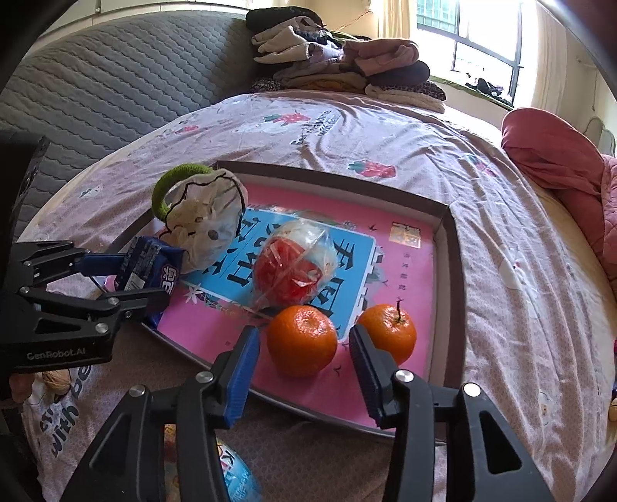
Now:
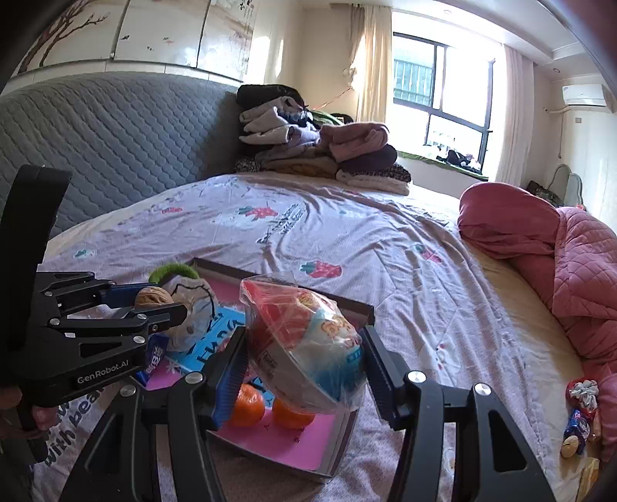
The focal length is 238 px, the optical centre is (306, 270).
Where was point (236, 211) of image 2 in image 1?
[261, 119]
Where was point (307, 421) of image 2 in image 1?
[400, 356]
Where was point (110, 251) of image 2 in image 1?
[118, 181]
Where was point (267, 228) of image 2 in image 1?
[300, 130]
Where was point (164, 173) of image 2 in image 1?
[175, 101]
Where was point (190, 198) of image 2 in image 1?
[206, 116]
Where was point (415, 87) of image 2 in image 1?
[439, 14]
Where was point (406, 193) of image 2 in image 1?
[441, 111]
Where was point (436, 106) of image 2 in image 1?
[462, 35]
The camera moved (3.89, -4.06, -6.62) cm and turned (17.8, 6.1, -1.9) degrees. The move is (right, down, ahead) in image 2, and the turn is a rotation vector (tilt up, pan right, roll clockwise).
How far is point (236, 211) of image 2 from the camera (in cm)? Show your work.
Match in image 1: (261, 119)
Lens distortion: too large to triangulate
Depth by eye ≈ 62.0 cm
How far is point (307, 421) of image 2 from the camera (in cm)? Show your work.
Match in image 1: (400, 356)
Lens distortion: too large to triangulate
Depth by eye ≈ 17.2 cm
